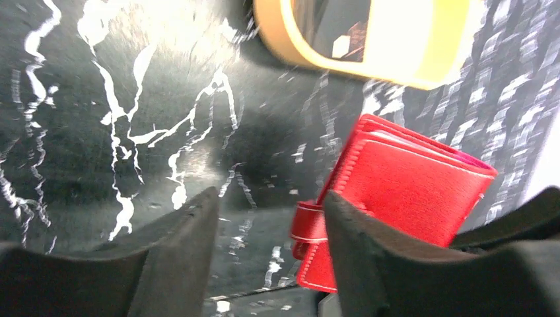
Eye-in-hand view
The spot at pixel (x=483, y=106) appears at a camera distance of 382 millimeters.
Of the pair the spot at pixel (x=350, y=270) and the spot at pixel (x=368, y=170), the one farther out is the spot at pixel (x=368, y=170).
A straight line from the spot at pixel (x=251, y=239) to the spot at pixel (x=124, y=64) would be 158 millimeters long.
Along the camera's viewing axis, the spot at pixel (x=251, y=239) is 239 millimeters out.
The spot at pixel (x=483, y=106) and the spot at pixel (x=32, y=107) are 473 millimeters apart.
